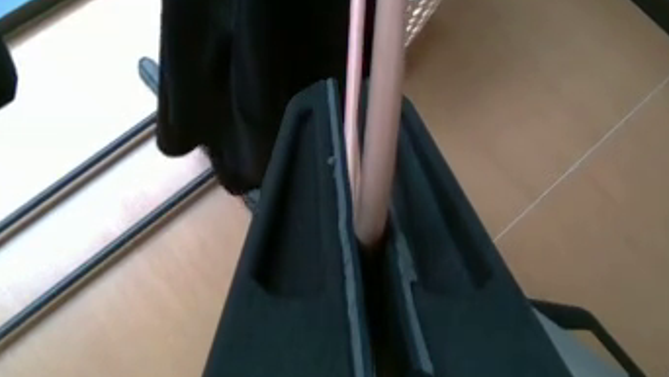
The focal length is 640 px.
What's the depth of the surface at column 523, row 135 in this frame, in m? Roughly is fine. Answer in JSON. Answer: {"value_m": 1.36}
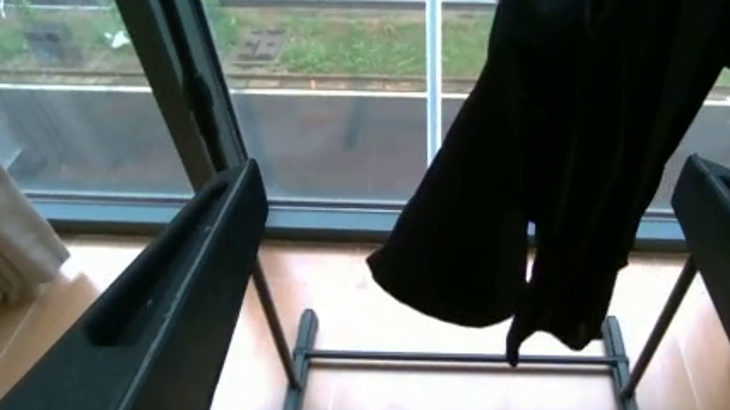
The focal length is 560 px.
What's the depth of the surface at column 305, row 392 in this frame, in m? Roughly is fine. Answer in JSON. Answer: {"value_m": 1.34}
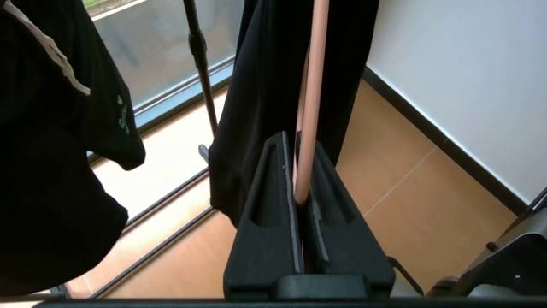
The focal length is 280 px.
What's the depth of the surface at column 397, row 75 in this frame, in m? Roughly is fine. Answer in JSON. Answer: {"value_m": 1.43}
